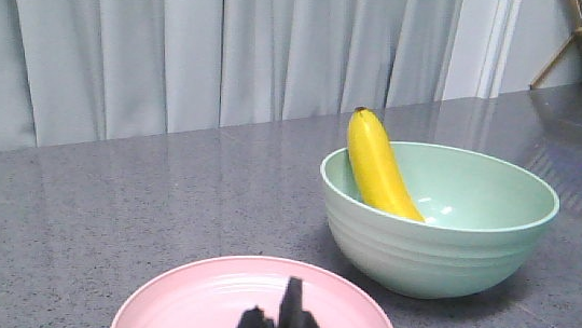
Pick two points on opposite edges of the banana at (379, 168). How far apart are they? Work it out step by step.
Physical span ≈ 4.0 cm
Edge pixels: (355, 179), (396, 162)
Span in the image = sqrt((396 - 355)^2 + (179 - 162)^2) = 44 px
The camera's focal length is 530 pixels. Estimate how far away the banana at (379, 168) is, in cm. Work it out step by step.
Distance from the camera = focal length * physical span / span in the image = 530 * 4.0 / 44 = 48.2 cm
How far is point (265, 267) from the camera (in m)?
0.448
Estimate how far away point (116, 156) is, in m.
0.725
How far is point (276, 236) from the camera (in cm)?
54.7
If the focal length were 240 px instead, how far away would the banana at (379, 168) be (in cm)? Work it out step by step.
Distance from the camera = focal length * physical span / span in the image = 240 * 4.0 / 44 = 21.8 cm
